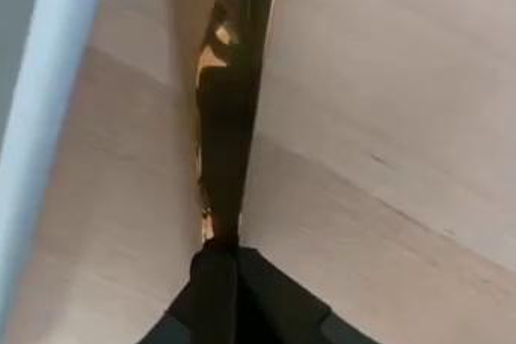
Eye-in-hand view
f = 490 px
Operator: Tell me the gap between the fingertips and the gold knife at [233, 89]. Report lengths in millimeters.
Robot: 41 mm.
